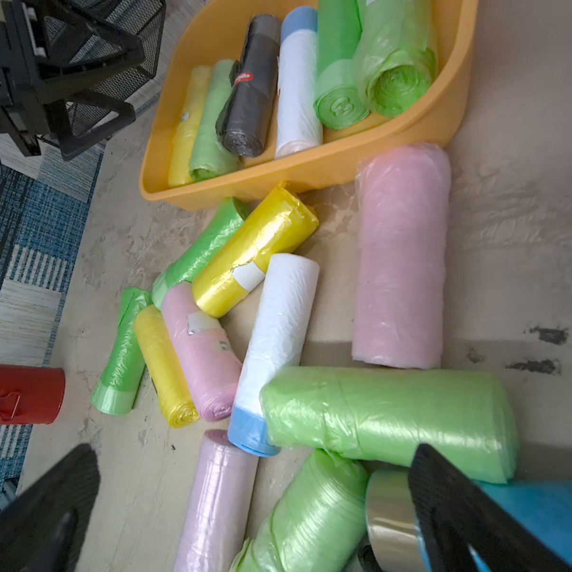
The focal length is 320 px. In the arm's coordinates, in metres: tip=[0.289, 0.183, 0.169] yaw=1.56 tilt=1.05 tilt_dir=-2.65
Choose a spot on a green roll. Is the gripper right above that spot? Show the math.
Green roll: pixel (364, 413)
Spot straight below the gripper: (390, 451)
Offset right in the image ≈ -0.010 m
Offset up in the image ≈ 0.018 m
Image right, in the arm's axes = (cos(yaw), sin(yaw)) = (cos(1.56), sin(1.56)) = (0.011, 1.000)
Image up, in the arm's axes = (-sin(yaw), cos(yaw)) = (-1.000, 0.011)
Move = offset right × image right + offset up × image up = -0.010 × (0.011, 1.000) + 0.018 × (-1.000, 0.011) = (-0.018, -0.010) m
Target = tip + move = (0.289, 0.183) + (-0.018, -0.010) = (0.271, 0.173) m
Length of the move = √((-0.018)² + (-0.010)²) = 0.021 m
Lined up (within 0.02 m)? 0.021 ≥ 0.02, so no
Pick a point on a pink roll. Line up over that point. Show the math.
Pink roll: pixel (406, 177)
Spot straight below the gripper: (390, 451)
Offset right in the image ≈ 0.036 m
Offset up in the image ≈ 0.149 m
Image right, in the arm's axes = (cos(yaw), sin(yaw)) = (cos(1.56), sin(1.56)) = (0.011, 1.000)
Image up, in the arm's axes = (-sin(yaw), cos(yaw)) = (-1.000, 0.011)
Move = offset right × image right + offset up × image up = 0.036 × (0.011, 1.000) + 0.149 × (-1.000, 0.011) = (-0.149, 0.038) m
Target = tip + move = (0.289, 0.183) + (-0.149, 0.038) = (0.140, 0.221) m
Length of the move = √((-0.149)² + 0.038²) = 0.154 m
Lined up to begin with (within 0.02 m)? 0.154 ≥ 0.02, so no
